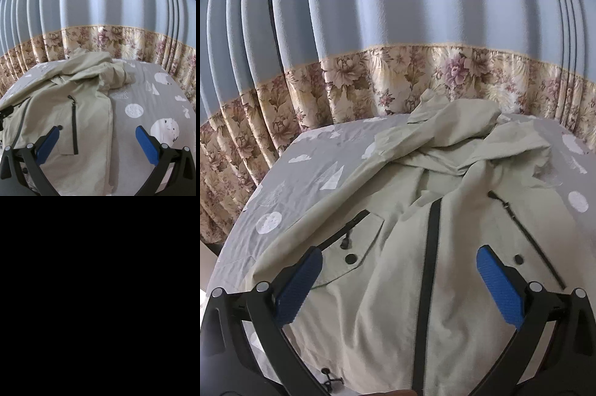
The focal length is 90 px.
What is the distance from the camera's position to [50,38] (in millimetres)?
551

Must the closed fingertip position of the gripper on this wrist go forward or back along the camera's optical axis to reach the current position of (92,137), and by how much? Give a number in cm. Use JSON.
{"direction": "forward", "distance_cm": 7.0}

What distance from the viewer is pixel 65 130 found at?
8.44 inches

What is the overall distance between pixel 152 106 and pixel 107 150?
0.204 metres

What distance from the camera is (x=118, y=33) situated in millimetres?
562

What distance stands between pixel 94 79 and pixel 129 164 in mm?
279

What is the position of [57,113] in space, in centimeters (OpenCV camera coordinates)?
(-12.0, 4.5, 25.3)

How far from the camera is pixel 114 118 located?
0.797 feet

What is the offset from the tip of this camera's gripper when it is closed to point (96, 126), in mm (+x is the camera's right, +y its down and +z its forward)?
(-3, 33, 90)

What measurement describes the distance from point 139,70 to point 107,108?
0.332 metres

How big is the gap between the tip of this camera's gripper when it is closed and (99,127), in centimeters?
9.4

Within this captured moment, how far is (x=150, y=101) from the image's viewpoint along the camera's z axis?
0.283 meters

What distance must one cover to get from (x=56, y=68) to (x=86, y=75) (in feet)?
0.601

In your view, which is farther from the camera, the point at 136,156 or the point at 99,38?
the point at 99,38

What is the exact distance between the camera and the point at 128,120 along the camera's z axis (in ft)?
0.773

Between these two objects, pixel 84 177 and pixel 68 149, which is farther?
pixel 68 149

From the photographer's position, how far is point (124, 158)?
16.2cm

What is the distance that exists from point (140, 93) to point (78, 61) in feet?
1.021

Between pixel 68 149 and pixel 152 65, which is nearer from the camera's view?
pixel 68 149

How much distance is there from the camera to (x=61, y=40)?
0.625 m

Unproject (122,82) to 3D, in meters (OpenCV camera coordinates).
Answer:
(0.093, -0.059, 0.334)

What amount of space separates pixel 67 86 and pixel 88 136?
0.573 ft

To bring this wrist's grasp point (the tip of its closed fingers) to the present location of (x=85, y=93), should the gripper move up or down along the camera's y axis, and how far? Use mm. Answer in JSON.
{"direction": "up", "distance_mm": 51}

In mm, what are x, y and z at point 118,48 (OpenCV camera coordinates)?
(166, -398, 648)

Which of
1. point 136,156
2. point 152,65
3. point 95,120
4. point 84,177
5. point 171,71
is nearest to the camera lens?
point 84,177

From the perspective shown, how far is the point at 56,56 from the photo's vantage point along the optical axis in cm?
68.6

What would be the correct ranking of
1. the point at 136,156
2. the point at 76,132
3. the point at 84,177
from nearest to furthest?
the point at 84,177 → the point at 136,156 → the point at 76,132
